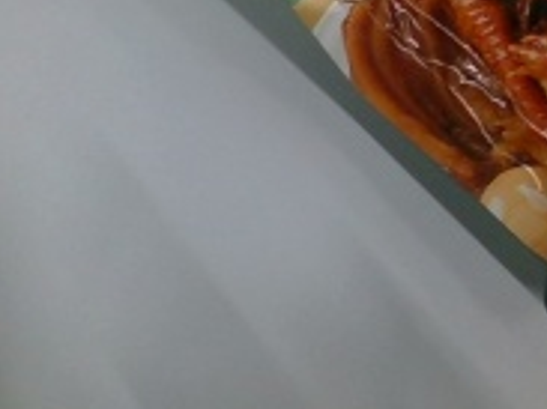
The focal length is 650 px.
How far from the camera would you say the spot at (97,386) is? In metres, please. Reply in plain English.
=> From the lens, the spot at (97,386) is about 0.120 m away.
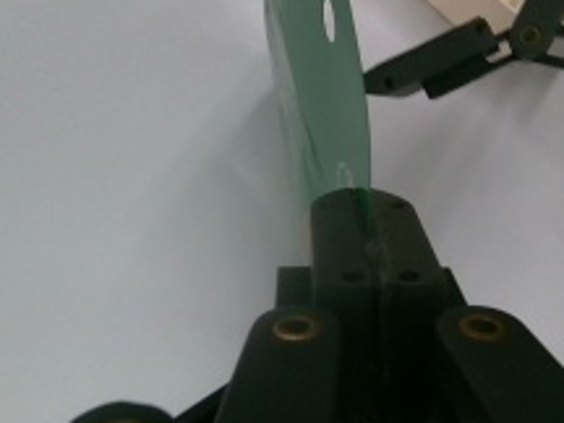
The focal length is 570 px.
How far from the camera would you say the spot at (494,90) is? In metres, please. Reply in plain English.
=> From the lens, the spot at (494,90) is about 0.361 m away.
